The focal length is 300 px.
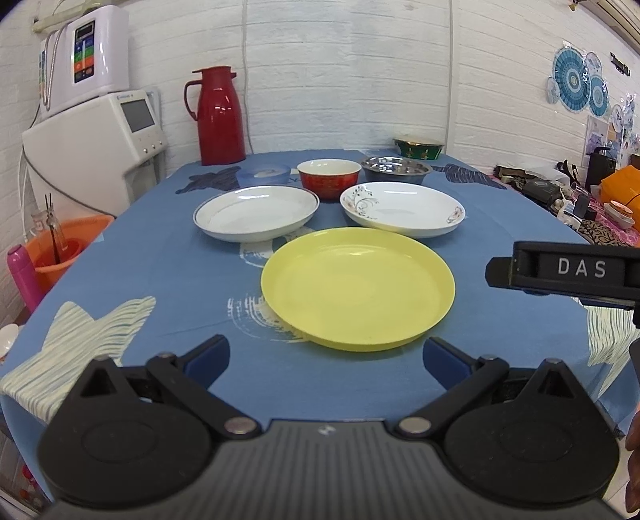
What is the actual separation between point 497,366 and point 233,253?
12.58 inches

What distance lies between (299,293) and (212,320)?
0.278ft

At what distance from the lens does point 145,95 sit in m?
0.671

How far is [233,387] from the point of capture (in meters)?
0.191

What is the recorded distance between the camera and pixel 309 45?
0.716 m

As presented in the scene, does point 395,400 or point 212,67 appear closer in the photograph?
point 395,400

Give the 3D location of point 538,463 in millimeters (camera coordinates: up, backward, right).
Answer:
(-39, -39, 42)

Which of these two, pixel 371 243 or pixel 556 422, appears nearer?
pixel 556 422

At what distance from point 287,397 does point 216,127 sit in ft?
2.496

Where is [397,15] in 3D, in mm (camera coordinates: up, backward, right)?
(794, -676, 212)

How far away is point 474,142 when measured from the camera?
3.075 feet

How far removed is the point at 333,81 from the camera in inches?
31.00

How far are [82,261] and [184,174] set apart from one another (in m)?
0.443

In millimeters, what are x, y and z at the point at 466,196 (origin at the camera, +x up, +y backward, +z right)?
(137, -535, 267)

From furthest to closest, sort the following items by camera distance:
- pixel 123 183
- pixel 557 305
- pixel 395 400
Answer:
1. pixel 123 183
2. pixel 557 305
3. pixel 395 400

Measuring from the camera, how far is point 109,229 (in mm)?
421

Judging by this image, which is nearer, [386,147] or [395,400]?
[395,400]

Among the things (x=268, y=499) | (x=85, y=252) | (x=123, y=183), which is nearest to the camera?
(x=268, y=499)

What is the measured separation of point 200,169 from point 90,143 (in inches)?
13.38

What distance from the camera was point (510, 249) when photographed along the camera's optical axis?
35.9 centimetres

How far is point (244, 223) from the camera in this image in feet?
1.318

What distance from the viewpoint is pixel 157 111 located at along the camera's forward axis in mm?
729

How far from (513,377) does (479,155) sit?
1114 millimetres
